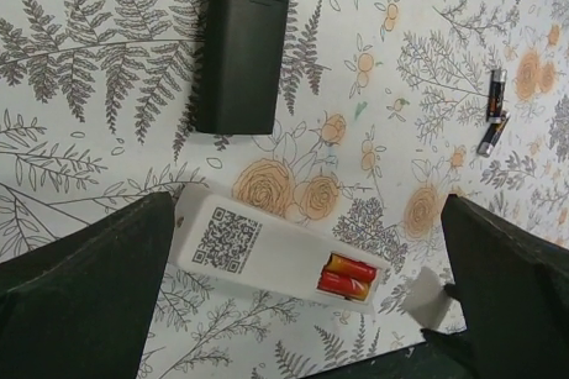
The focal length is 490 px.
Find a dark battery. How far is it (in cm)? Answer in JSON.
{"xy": [499, 74], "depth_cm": 38.0}
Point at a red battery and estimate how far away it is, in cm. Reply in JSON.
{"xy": [337, 284], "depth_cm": 27.2}
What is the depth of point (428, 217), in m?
0.360
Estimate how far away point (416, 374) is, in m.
0.401
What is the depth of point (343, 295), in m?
0.279
